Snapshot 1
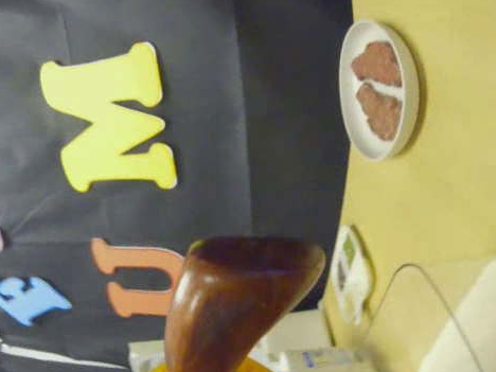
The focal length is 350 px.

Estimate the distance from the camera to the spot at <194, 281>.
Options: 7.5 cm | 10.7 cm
7.5 cm
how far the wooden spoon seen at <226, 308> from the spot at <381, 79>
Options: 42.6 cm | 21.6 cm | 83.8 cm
42.6 cm
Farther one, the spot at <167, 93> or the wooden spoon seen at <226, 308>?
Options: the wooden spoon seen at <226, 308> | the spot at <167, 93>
the spot at <167, 93>
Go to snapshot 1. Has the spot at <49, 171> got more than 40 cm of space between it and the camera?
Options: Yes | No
Yes
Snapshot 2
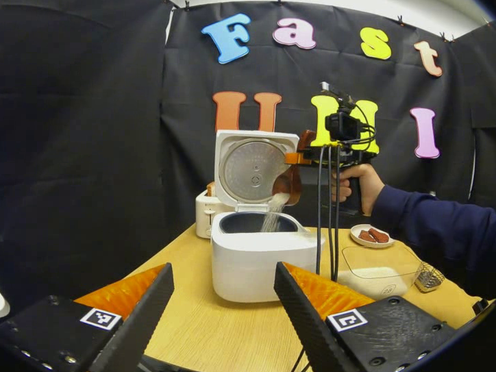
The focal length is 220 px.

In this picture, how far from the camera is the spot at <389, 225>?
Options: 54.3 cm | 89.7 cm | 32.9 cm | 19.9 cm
32.9 cm
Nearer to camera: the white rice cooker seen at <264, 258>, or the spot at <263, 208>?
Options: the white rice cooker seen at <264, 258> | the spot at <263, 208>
the white rice cooker seen at <264, 258>
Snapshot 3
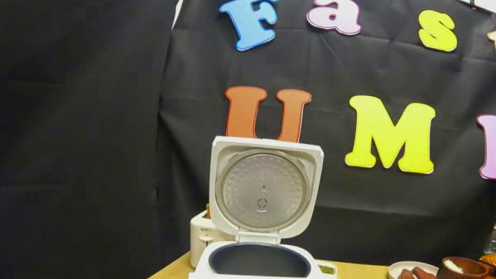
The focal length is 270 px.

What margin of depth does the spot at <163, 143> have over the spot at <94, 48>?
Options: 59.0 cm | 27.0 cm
27.0 cm
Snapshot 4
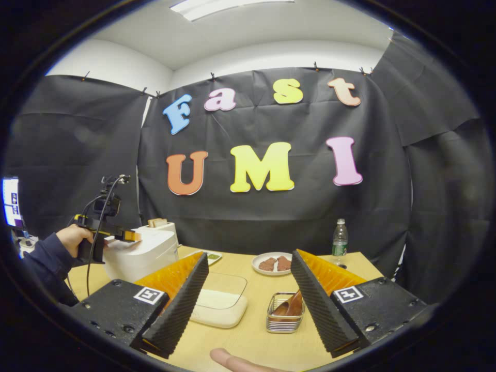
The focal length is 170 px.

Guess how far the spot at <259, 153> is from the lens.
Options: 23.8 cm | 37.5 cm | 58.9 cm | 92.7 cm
92.7 cm
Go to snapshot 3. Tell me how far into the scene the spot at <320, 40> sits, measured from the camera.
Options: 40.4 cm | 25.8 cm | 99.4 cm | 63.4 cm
99.4 cm
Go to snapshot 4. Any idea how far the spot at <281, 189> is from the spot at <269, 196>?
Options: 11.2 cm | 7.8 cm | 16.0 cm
7.8 cm
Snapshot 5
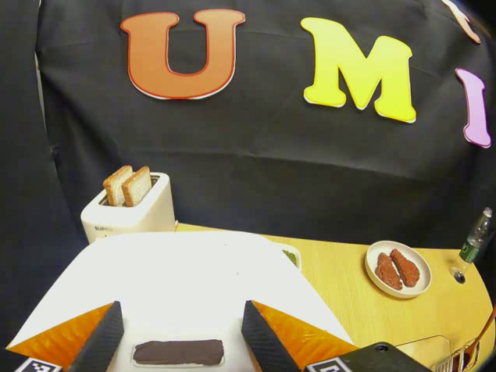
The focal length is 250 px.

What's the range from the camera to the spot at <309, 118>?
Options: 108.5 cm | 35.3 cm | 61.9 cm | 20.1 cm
61.9 cm
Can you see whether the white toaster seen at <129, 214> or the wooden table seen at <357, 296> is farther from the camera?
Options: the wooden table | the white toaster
the wooden table
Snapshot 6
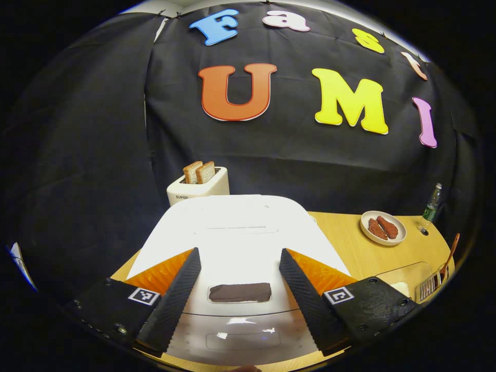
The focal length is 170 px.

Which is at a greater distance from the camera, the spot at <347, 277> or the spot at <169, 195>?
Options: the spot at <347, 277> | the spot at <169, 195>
the spot at <169, 195>
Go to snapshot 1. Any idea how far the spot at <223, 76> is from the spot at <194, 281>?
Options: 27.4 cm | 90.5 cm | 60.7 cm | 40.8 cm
60.7 cm
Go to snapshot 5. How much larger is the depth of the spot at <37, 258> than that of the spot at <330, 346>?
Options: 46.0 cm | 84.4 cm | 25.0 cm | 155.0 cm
46.0 cm
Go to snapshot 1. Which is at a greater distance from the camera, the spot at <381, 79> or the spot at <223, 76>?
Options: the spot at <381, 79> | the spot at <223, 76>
the spot at <223, 76>
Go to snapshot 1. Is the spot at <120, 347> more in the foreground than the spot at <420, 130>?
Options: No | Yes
No
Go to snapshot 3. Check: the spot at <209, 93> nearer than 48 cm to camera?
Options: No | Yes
No
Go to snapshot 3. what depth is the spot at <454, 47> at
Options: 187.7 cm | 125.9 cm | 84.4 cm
84.4 cm
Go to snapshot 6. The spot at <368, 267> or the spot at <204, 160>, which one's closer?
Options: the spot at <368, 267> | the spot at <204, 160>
the spot at <368, 267>
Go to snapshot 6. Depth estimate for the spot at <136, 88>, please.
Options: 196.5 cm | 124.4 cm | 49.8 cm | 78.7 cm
49.8 cm
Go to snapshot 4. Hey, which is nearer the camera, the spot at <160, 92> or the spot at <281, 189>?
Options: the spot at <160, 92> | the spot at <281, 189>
the spot at <281, 189>
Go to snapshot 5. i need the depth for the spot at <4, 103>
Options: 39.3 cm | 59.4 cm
39.3 cm
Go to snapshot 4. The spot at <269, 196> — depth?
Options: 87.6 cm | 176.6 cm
87.6 cm
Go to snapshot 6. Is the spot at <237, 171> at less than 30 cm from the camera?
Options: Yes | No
No
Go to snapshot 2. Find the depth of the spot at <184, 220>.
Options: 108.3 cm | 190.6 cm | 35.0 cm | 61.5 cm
108.3 cm
